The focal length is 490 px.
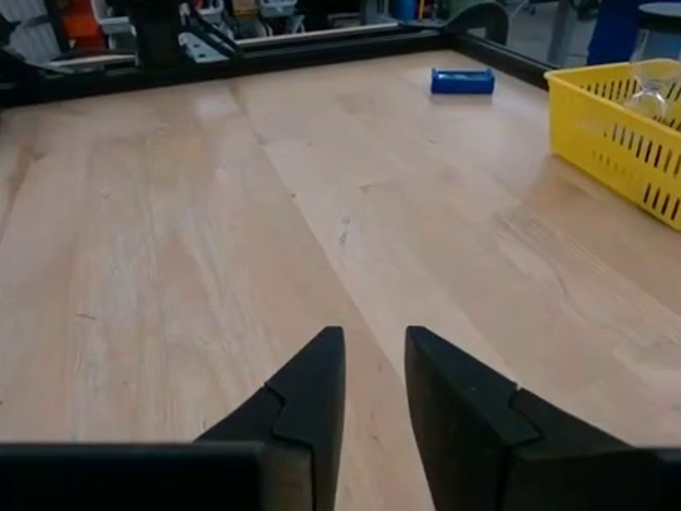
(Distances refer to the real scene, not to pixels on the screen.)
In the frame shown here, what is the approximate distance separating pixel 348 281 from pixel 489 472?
20.0 centimetres

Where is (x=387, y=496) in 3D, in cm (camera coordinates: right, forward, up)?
(1.6, 16.8, -8.4)

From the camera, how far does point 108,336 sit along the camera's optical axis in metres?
0.232

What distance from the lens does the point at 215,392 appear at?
20.5cm

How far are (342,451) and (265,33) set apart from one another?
2.011m

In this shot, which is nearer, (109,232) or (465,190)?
(109,232)

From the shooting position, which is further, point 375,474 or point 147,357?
point 147,357

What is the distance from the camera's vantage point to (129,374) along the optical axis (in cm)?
21.3

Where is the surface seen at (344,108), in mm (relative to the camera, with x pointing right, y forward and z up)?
(3, 473, 143)

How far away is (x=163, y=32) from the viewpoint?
0.529 metres

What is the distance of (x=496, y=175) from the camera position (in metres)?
0.353

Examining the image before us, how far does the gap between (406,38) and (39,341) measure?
54.9cm

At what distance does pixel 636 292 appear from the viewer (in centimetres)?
25.0

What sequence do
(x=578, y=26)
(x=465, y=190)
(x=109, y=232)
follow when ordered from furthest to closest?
1. (x=578, y=26)
2. (x=465, y=190)
3. (x=109, y=232)

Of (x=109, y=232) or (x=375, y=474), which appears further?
(x=109, y=232)

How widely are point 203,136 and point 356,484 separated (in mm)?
342

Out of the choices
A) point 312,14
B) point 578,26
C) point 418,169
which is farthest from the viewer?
point 578,26

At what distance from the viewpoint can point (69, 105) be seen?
1.659 feet

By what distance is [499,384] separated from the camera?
7.5cm

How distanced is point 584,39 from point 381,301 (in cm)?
310.2

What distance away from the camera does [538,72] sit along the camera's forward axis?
50.3 centimetres

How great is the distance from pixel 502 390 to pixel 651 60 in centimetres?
35.0

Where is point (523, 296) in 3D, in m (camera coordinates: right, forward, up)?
(0.093, 0.250, -0.021)
